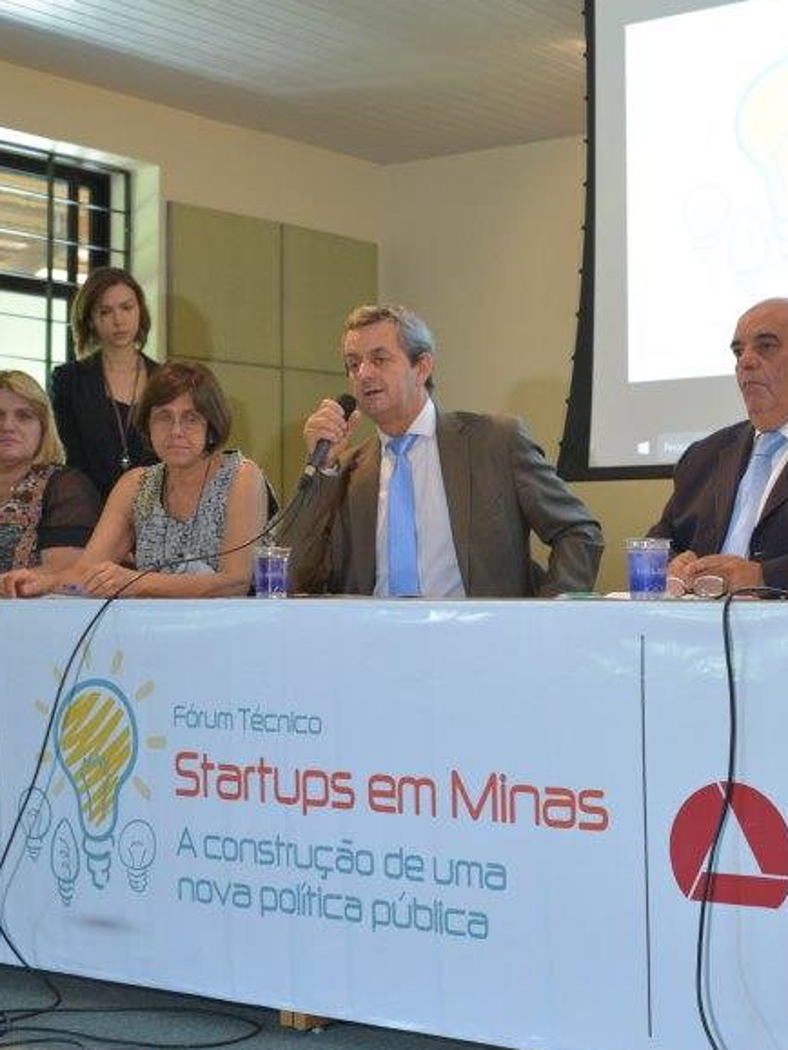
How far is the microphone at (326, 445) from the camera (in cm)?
381.5
